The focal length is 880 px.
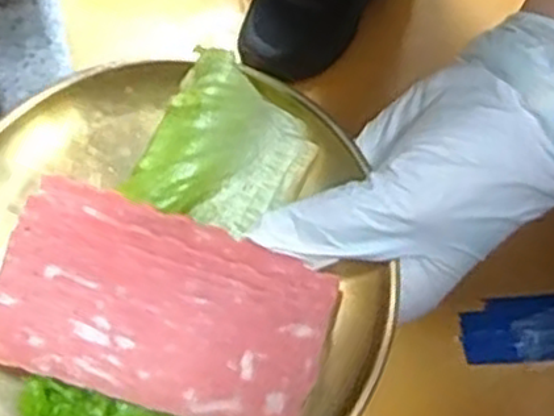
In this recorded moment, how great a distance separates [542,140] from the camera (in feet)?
0.936

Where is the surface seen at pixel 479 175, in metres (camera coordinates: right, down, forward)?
(0.065, -0.010, 0.282)

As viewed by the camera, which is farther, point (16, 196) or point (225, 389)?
point (16, 196)

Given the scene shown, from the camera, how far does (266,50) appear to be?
0.780 meters

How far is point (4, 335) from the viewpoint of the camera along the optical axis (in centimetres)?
29.8

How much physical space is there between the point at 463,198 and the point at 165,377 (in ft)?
0.368

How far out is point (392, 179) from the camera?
0.281 metres

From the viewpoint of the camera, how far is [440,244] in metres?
0.289

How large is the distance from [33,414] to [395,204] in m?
0.138

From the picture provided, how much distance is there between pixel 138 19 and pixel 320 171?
0.570m

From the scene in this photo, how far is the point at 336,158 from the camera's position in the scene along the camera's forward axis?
0.315 metres

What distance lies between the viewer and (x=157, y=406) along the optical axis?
0.282 m

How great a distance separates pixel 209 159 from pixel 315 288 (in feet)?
0.191

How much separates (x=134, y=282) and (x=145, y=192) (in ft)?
0.107

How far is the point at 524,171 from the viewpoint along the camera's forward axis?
285mm

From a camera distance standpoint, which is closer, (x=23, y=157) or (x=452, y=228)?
(x=452, y=228)

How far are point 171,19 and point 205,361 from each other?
2.037ft

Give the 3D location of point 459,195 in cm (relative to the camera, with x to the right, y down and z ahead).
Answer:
(5.9, -0.4, 28.1)

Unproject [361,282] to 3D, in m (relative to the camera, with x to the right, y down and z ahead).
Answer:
(0.029, 0.025, 0.300)

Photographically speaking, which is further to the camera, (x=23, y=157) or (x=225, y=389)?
(x=23, y=157)

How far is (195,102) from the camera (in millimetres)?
305
